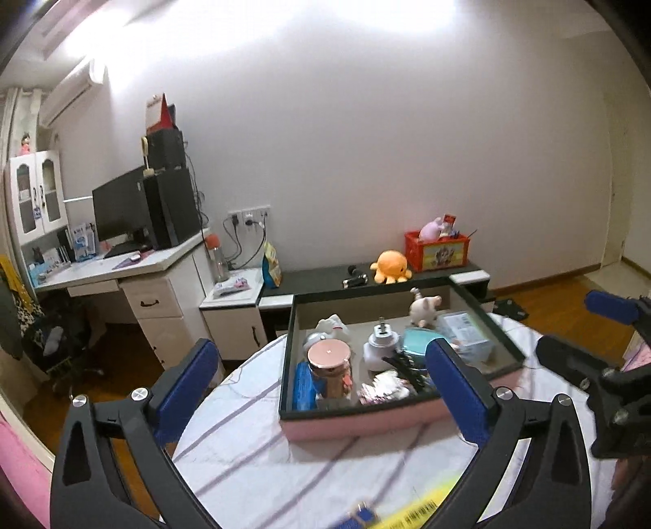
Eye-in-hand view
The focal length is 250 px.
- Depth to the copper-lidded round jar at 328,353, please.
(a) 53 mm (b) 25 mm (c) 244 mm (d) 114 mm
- (c)
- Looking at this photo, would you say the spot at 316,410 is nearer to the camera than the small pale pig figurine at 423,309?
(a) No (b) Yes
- (b)
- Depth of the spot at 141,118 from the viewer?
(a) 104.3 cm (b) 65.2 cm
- (a)
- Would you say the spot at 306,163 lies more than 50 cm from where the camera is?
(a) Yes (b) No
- (a)
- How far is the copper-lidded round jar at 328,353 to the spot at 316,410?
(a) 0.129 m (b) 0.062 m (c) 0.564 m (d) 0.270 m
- (b)
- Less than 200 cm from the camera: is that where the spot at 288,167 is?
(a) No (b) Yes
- (b)
